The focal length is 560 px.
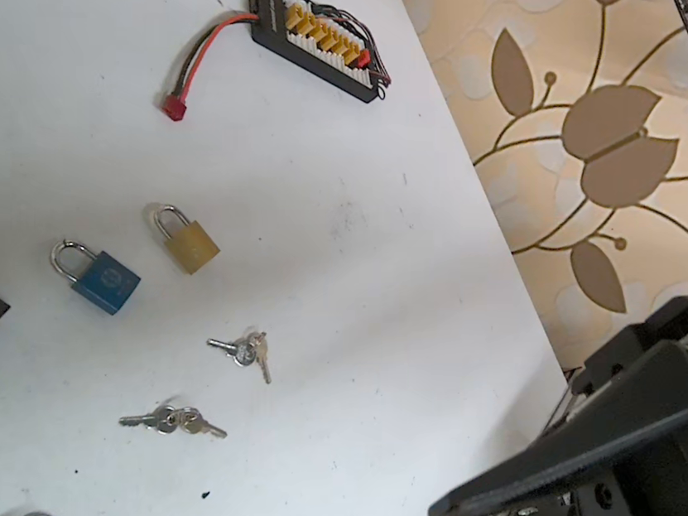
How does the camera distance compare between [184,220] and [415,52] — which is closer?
[184,220]

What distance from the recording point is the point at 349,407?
43.9cm

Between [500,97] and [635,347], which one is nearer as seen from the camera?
[635,347]

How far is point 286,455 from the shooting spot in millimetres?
388

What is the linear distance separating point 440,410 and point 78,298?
0.992 ft

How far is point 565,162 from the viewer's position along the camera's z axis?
2.339ft

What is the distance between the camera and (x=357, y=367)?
458 mm

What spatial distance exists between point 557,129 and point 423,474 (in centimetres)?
47.0

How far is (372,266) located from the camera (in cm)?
51.4

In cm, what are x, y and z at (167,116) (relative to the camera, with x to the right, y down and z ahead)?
(-11.3, -9.1, 42.0)

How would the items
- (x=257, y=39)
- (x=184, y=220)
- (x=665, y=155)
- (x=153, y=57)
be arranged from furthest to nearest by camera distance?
(x=665, y=155) → (x=257, y=39) → (x=153, y=57) → (x=184, y=220)

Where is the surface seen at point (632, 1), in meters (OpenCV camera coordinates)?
(0.355, -0.300, 0.617)

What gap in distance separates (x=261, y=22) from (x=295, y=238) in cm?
18.1

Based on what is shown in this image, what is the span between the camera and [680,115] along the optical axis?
60.9 cm

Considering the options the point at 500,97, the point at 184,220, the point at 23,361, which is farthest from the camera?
the point at 500,97

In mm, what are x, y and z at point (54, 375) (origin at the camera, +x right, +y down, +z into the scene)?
(-136, 54, 320)

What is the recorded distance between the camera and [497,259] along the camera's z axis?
0.680 metres

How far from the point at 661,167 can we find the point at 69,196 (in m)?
0.622

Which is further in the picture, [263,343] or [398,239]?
[398,239]

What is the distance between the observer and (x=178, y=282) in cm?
38.2

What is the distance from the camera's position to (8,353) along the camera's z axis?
312 millimetres

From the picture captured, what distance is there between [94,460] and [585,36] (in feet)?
2.163

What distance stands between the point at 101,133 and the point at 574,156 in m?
0.558
